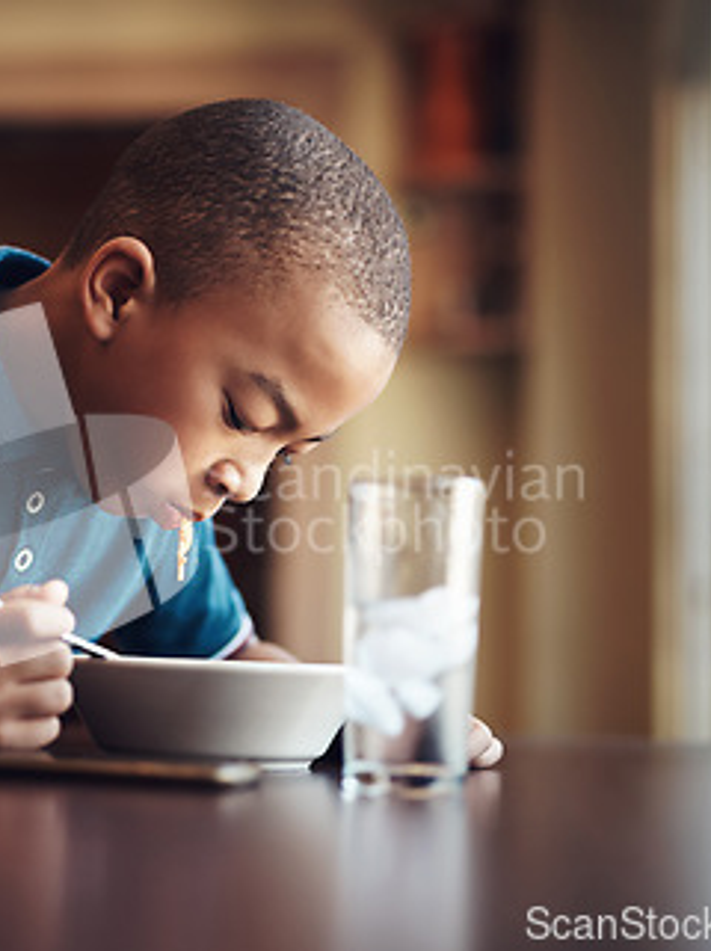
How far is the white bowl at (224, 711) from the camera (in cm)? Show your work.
Endpoints: (74, 707), (345, 716)
Actual span ≈ 14.7 cm
Apparent span = √((345 - 74)² + (716 - 707)²) = 271 px
Focal length ≈ 1460 px
Depth = focal length · actual span / apparent span = 1460 · 14.7 / 271 = 79.2 cm
